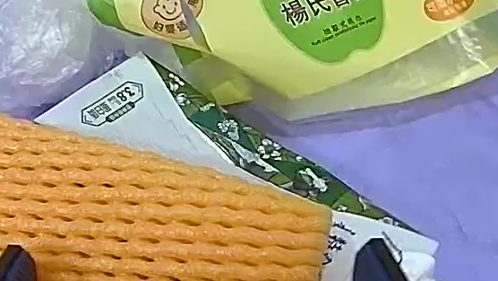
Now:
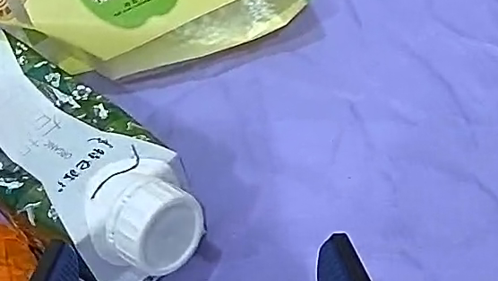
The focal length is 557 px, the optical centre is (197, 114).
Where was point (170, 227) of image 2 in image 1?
out of view
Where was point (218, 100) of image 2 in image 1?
[414, 157]
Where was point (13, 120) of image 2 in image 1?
hidden
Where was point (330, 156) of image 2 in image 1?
out of view
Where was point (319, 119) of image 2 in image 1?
out of view
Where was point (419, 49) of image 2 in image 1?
out of view
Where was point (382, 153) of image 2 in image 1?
out of view
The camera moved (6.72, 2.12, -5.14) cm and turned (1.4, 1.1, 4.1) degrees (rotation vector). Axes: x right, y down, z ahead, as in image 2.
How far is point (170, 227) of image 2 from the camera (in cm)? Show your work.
Match in image 1: out of view, so can't triangulate
Estimated depth: about 16.2 cm
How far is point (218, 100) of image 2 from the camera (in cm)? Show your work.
Match in image 1: (414, 157)
Lens distortion: too large to triangulate
Estimated depth: about 24.5 cm
